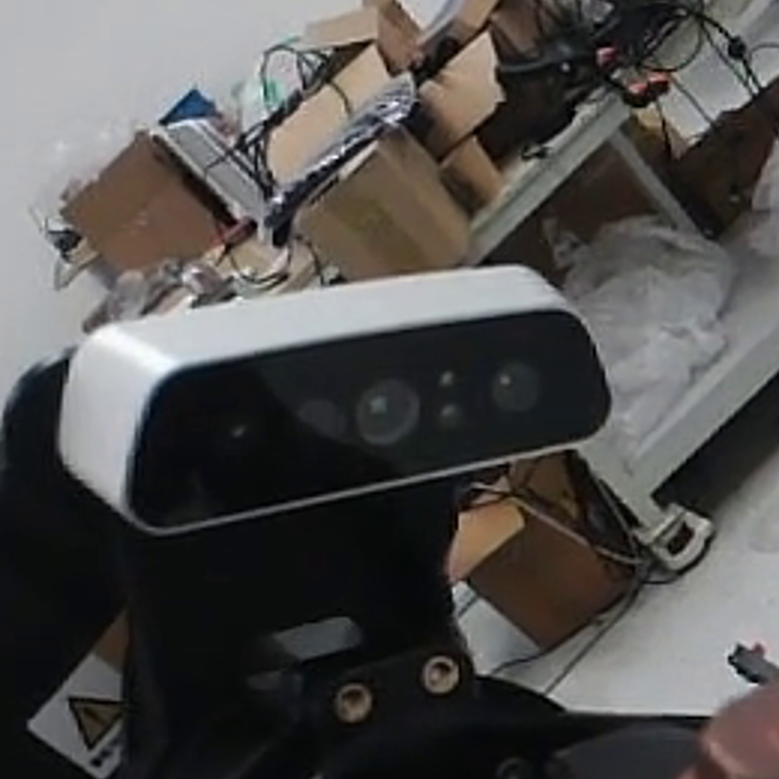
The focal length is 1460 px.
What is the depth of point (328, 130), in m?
3.001
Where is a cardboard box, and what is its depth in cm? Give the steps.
Location: (388, 220)
Edge pixels: (341, 269), (442, 180)
Size in the image = √((442 - 341)² + (269 - 180)²) = 135 px
True size ≈ 22.1 cm
Depth = focal length × true size / size in the image = 1460 × 22.1 / 135 = 239.0 cm
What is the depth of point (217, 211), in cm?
386.5
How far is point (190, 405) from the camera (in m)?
0.172
